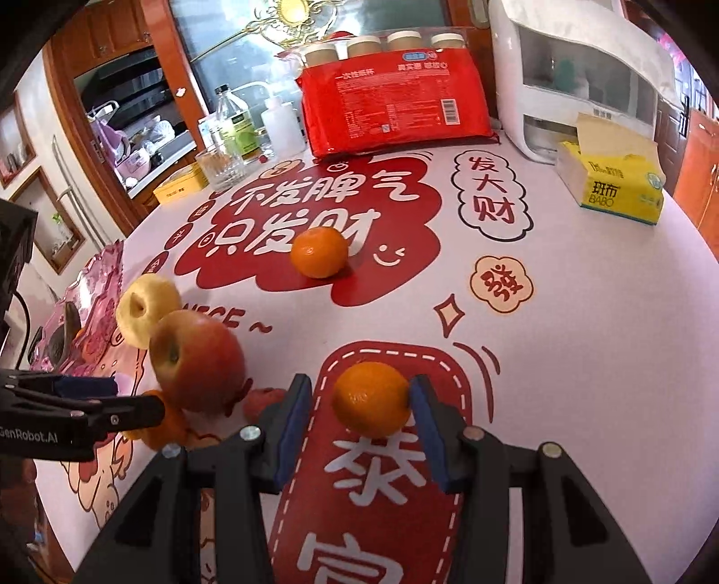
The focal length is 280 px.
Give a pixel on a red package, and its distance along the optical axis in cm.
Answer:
[396,112], 31.4 cm

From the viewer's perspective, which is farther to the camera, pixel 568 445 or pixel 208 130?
pixel 208 130

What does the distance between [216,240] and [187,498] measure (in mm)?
323

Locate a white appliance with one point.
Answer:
[574,76]

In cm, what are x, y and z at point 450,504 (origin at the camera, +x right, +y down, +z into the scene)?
(4.5, 9.8, 10.7)

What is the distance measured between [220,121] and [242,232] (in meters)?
0.36

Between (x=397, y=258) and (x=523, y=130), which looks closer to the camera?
(x=397, y=258)

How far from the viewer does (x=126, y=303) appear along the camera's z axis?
18.0 centimetres

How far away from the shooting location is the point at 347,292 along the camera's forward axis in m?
0.21

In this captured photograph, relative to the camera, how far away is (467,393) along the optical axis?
142mm

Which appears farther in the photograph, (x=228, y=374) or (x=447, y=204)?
(x=447, y=204)

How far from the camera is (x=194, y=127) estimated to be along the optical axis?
51.2 centimetres

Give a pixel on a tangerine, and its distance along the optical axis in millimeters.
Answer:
[371, 398], 117 millimeters

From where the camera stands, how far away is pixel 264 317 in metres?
0.21

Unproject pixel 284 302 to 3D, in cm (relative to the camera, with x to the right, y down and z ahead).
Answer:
(-6.1, -0.6, 21.5)

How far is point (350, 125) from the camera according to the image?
32.9 centimetres

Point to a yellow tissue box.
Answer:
(615, 184)

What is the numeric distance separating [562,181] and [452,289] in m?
0.25

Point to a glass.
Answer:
(220, 169)

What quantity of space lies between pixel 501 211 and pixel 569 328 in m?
0.14

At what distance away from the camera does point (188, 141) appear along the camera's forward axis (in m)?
1.23

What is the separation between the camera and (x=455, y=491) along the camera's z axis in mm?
64
